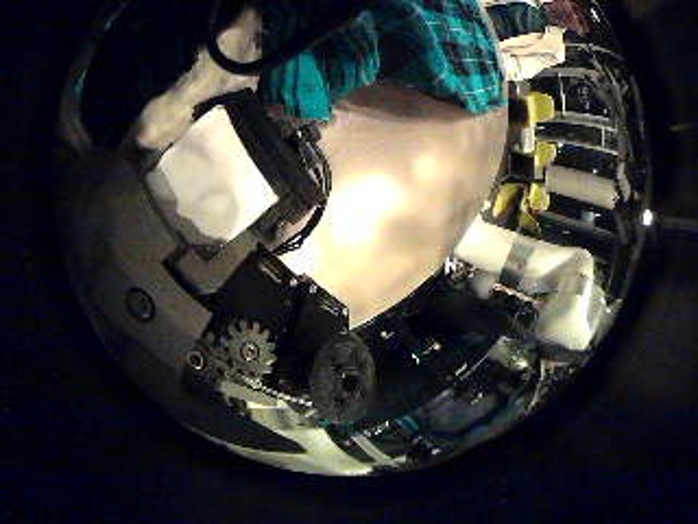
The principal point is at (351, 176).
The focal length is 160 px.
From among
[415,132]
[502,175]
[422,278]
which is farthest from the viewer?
[502,175]

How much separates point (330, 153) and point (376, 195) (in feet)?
0.160

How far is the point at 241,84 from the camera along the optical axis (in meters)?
0.077

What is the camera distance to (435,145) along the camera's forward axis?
0.149 metres

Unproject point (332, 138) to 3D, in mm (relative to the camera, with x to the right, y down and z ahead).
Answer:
(-13, -25, 107)

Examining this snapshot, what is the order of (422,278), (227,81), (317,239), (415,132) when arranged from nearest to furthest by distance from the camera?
(227,81)
(317,239)
(415,132)
(422,278)

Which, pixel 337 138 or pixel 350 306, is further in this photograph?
pixel 350 306

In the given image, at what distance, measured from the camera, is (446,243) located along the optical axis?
188mm

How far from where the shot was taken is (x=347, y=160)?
0.373 feet

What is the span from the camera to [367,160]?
120 mm

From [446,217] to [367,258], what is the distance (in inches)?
4.28

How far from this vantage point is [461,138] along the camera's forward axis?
16.7 cm

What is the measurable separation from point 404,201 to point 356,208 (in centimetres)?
4.7

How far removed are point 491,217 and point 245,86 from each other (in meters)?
3.008

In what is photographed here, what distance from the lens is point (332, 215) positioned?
115mm

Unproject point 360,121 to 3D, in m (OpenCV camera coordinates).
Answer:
(0.007, -0.039, 0.113)

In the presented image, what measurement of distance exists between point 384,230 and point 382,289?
7.4cm

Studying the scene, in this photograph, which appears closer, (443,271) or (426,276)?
(426,276)

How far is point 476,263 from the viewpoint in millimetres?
249

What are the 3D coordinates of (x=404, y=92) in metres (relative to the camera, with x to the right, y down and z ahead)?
(0.044, -0.070, 0.125)

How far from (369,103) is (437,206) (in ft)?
0.415

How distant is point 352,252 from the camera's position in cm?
12.7

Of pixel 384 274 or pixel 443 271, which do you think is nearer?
pixel 384 274
